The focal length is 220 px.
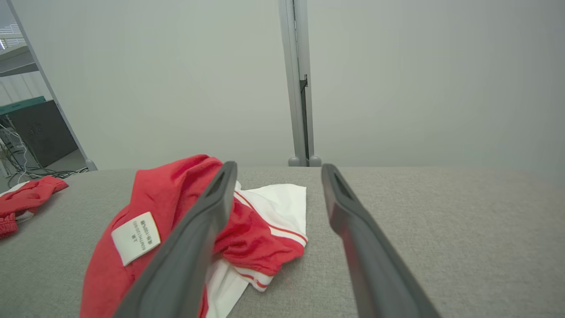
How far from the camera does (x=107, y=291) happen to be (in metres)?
0.133

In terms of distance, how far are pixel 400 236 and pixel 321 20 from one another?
518 mm

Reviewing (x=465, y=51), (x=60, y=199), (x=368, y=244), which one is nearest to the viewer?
(x=368, y=244)

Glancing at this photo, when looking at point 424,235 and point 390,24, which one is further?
point 390,24

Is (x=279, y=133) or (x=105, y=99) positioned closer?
(x=279, y=133)

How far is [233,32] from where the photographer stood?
0.585m

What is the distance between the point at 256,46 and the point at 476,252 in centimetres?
61.1

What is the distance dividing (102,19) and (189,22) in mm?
311

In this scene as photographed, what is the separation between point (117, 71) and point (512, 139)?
121.3cm

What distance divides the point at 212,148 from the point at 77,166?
1.361 metres

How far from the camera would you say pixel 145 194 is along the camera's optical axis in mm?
160

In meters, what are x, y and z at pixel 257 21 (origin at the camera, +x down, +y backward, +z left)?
(-0.352, -0.560, 0.065)

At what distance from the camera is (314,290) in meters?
0.198

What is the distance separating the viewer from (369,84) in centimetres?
57.4

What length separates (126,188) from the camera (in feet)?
1.384

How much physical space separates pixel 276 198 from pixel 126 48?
72.7cm

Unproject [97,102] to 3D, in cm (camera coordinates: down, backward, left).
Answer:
(-20.3, -79.9, 70.1)

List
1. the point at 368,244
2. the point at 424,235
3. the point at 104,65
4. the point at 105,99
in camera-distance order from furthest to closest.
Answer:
1. the point at 105,99
2. the point at 104,65
3. the point at 424,235
4. the point at 368,244

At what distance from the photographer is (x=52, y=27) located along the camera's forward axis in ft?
2.268

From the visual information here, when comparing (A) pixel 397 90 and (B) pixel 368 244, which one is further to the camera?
(A) pixel 397 90

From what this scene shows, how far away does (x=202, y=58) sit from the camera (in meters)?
0.635

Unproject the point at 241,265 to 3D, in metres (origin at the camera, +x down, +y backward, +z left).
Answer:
(0.104, -0.204, 0.038)

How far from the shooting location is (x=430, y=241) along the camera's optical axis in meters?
0.231
